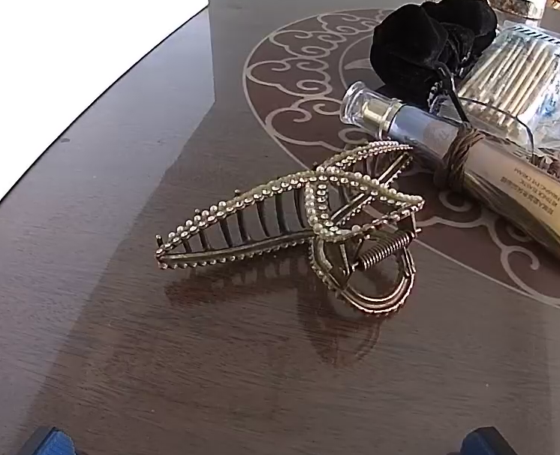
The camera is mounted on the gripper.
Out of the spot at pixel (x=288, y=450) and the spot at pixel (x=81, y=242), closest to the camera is the spot at pixel (x=288, y=450).
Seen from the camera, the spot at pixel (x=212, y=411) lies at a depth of 0.119 m.
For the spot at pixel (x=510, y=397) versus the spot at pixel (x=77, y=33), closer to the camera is the spot at pixel (x=510, y=397).
